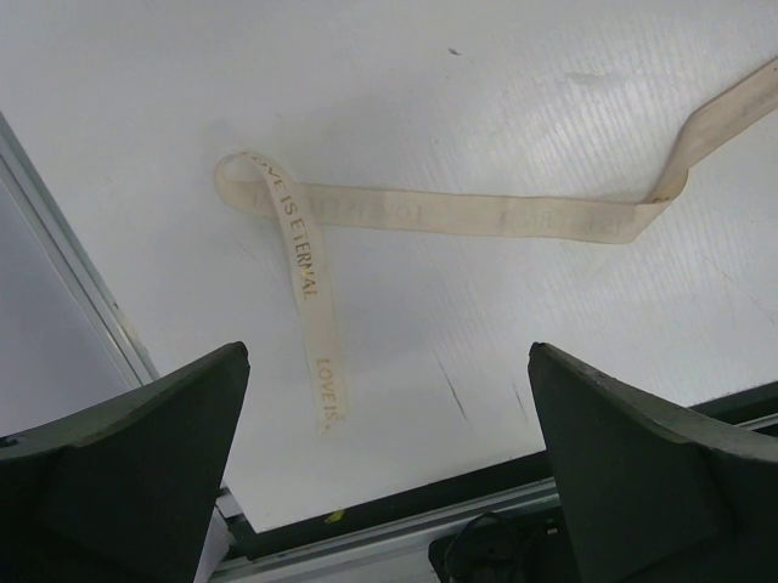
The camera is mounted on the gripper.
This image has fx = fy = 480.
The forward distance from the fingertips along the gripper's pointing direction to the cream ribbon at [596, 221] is 0.14 metres.
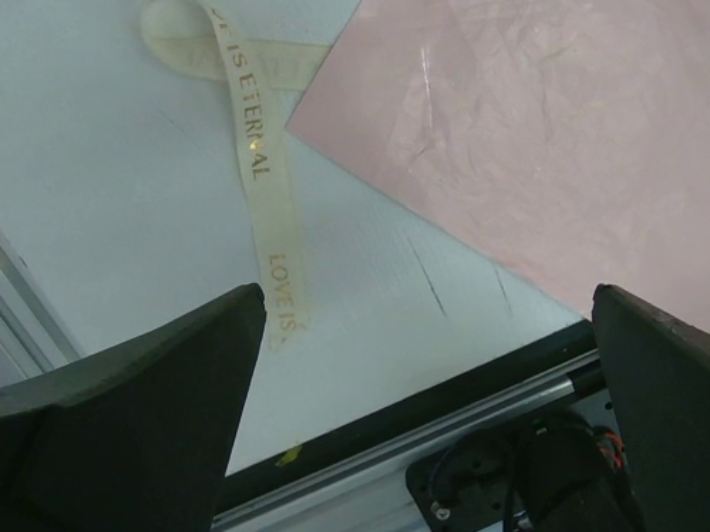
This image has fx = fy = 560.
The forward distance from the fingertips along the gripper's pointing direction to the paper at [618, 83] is 0.19 metres.
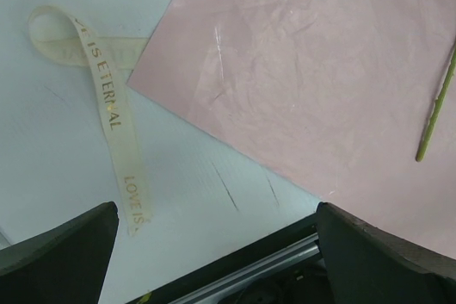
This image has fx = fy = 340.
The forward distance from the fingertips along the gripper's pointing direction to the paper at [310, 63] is 0.18 metres.
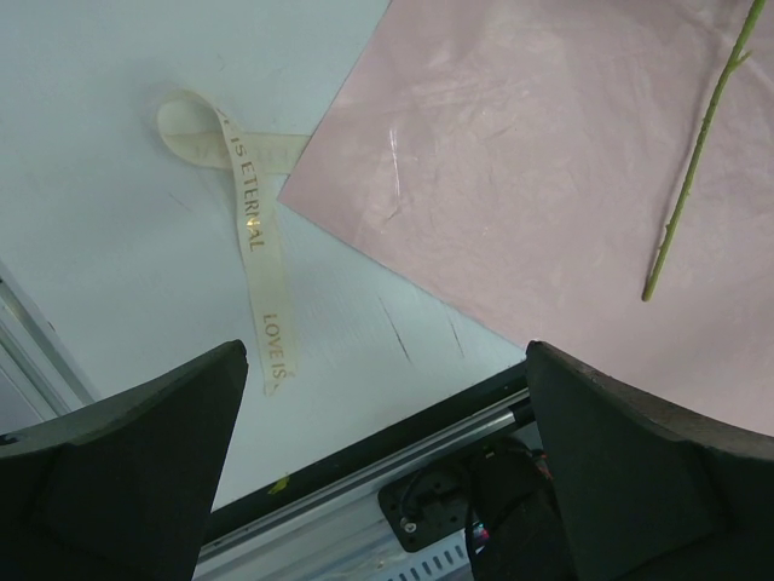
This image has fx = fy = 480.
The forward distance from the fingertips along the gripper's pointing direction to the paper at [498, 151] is 0.21 metres.
